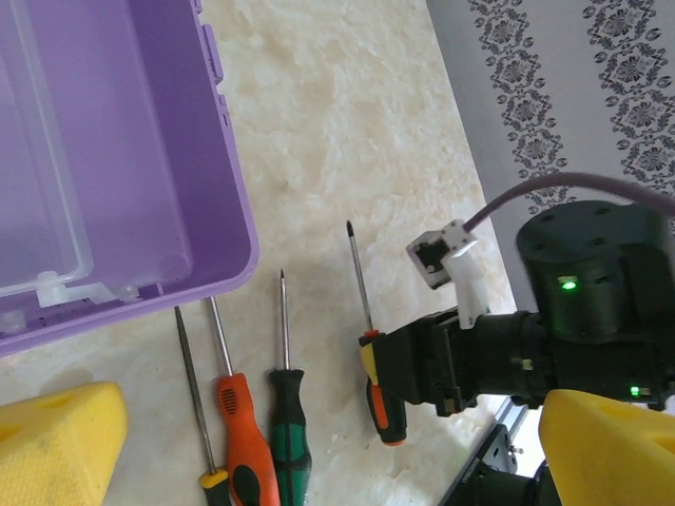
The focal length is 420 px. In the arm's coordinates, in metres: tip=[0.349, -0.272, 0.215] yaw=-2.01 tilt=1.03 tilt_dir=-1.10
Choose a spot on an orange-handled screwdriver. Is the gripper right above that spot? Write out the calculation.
Orange-handled screwdriver: pixel (249, 464)
Where the gripper would land: (78, 388)
Offset right in the image ≈ 0.099 m
Offset up in the image ≈ -0.047 m
Image right, in the arm's axes = (cos(yaw), sin(yaw)) = (cos(-2.01), sin(-2.01)) = (-0.425, -0.905)
Image up, in the arm's axes = (-sin(yaw), cos(yaw)) = (0.905, -0.425)
Move = offset right × image right + offset up × image up = 0.099 × (-0.425, -0.905) + (-0.047) × (0.905, -0.425) = (-0.085, -0.070) m
Goal = tip + move = (0.349, -0.272) + (-0.085, -0.070) = (0.264, -0.342) m
Length of the move = √((-0.085)² + (-0.070)²) = 0.110 m
Lined up (within 0.02 m)? 0.110 ≥ 0.02, so no
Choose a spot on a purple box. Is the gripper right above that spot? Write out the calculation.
Purple box: pixel (128, 221)
Where the gripper would land: (78, 388)
Offset right in the image ≈ 0.010 m
Offset up in the image ≈ 0.100 m
Image right, in the arm's axes = (cos(yaw), sin(yaw)) = (cos(-2.01), sin(-2.01)) = (-0.425, -0.905)
Image up, in the arm's axes = (-sin(yaw), cos(yaw)) = (0.905, -0.425)
Move = offset right × image right + offset up × image up = 0.010 × (-0.425, -0.905) + 0.100 × (0.905, -0.425) = (0.086, -0.052) m
Goal = tip + move = (0.349, -0.272) + (0.086, -0.052) = (0.435, -0.324) m
Length of the move = √(0.086² + (-0.052)²) = 0.100 m
Lined up (within 0.02 m)? 0.100 ≥ 0.02, so no
